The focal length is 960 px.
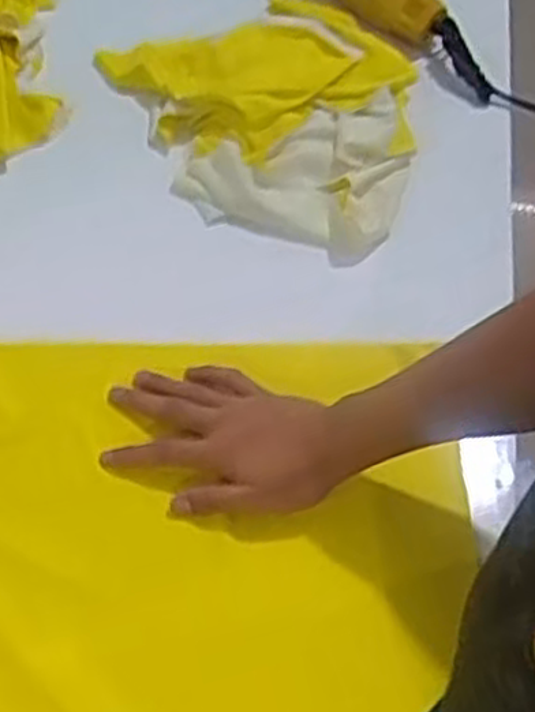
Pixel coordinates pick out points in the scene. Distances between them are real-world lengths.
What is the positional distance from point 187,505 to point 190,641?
10.6 centimetres

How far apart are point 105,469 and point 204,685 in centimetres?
19.0

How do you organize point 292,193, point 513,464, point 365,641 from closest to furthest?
point 365,641 → point 513,464 → point 292,193

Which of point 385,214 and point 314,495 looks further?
point 385,214

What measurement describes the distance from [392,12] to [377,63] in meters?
0.087

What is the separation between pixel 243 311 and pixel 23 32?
0.437 metres

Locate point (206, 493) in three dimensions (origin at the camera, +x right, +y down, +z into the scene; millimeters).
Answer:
(-48, 107, 743)

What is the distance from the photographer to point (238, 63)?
986mm

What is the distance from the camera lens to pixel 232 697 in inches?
26.23

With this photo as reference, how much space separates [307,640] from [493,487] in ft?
0.654

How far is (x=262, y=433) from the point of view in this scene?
71.1 centimetres

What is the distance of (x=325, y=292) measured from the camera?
903mm

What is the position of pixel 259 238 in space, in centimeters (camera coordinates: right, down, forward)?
(-0.8, -11.1, 91.5)

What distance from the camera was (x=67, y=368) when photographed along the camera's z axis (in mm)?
816

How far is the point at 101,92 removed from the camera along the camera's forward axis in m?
1.010

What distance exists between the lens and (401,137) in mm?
976

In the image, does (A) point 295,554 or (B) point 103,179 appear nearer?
(A) point 295,554

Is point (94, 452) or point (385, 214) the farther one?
point (385, 214)

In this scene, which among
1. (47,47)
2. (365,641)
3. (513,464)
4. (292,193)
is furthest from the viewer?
(47,47)

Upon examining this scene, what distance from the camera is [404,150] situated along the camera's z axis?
967 millimetres

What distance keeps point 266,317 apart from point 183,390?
0.131 meters

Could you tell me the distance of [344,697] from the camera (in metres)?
0.666

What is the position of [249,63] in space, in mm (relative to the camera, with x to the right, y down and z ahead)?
(-19, -295, 984)
